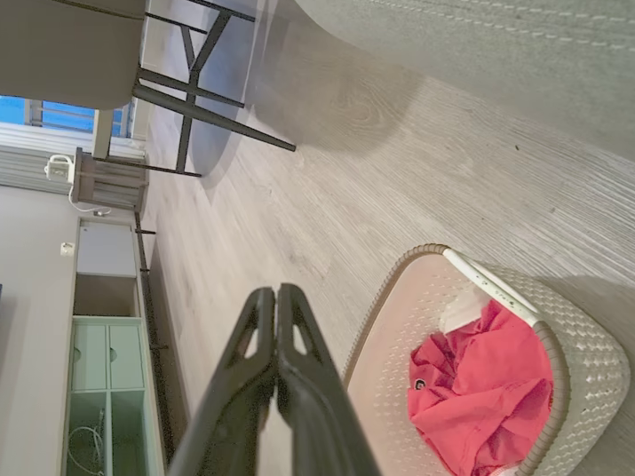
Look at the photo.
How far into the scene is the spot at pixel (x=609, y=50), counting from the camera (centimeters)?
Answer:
17.3 cm
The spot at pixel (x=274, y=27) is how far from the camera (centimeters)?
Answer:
130.9 cm
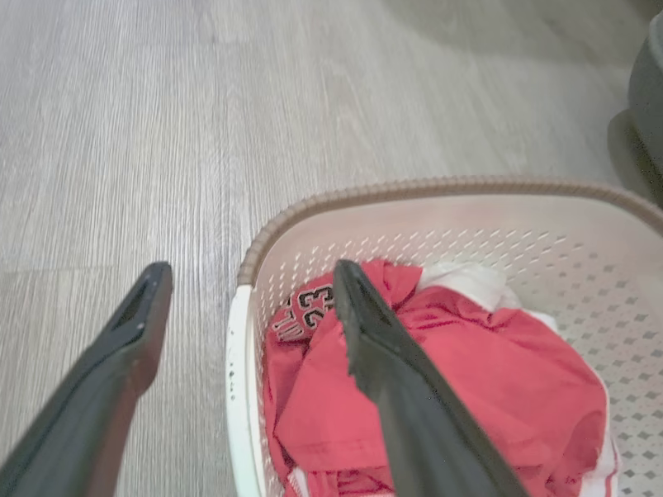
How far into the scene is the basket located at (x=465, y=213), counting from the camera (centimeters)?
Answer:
31.6 cm
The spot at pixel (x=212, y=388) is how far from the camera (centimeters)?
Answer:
33.8 cm
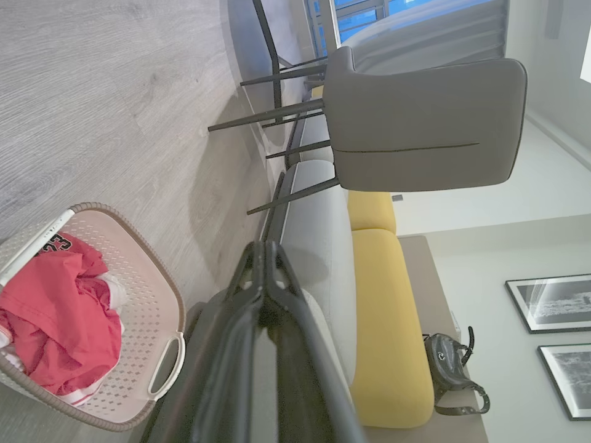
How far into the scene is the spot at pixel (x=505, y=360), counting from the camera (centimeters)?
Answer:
188.5 cm
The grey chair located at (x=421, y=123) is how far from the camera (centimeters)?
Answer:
89.9 cm
